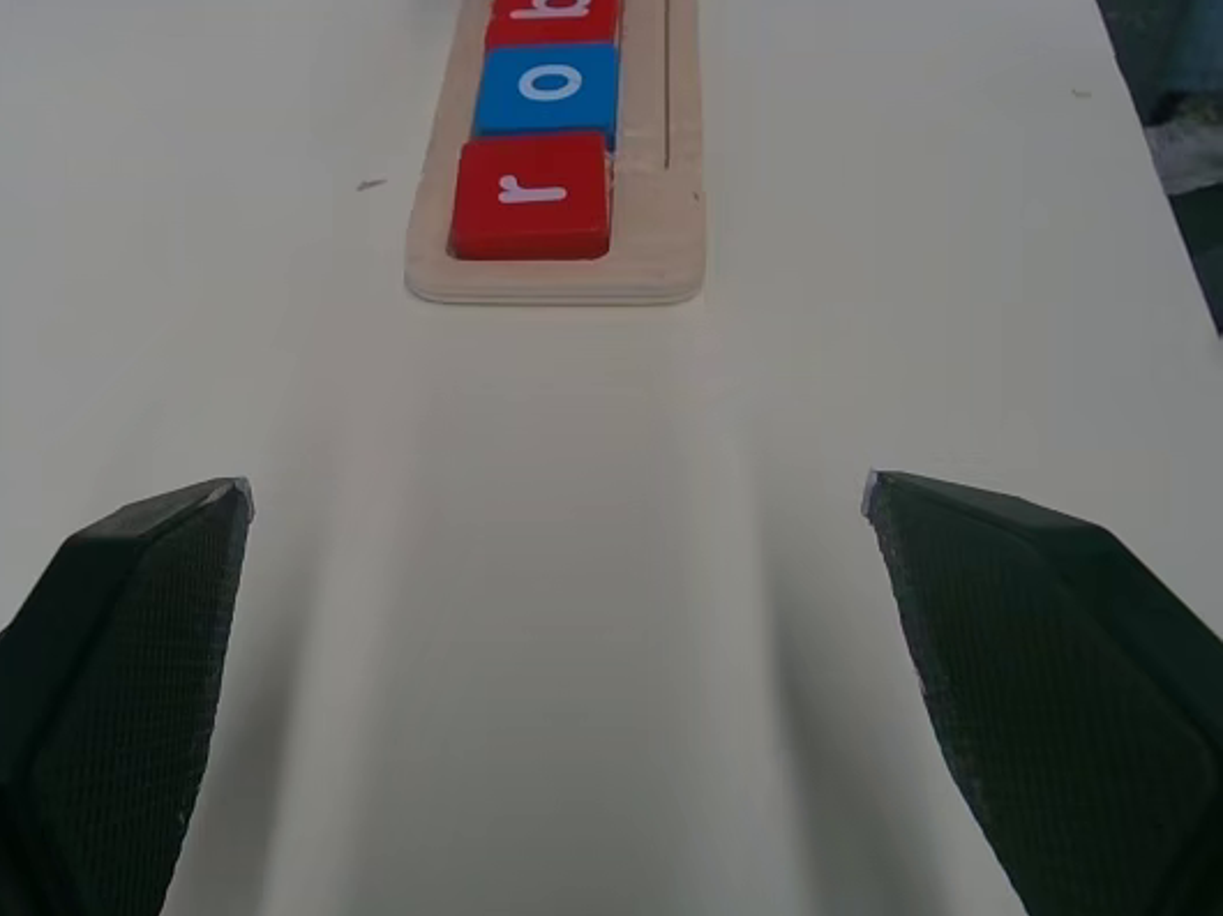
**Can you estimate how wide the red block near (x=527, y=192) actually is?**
3.4 cm

